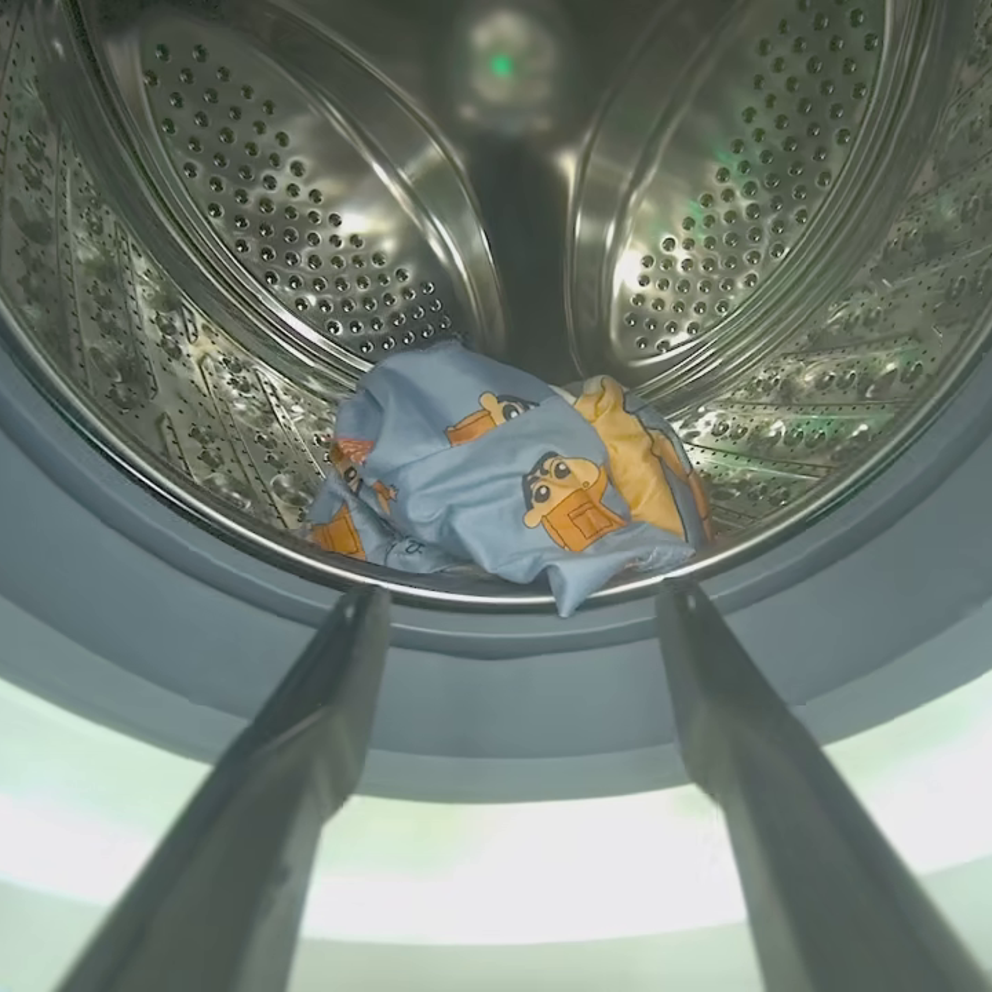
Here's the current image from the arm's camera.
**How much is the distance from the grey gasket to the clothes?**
6.7 inches.

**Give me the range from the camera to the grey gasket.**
6.1 inches.

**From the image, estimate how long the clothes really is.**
6.6 inches.

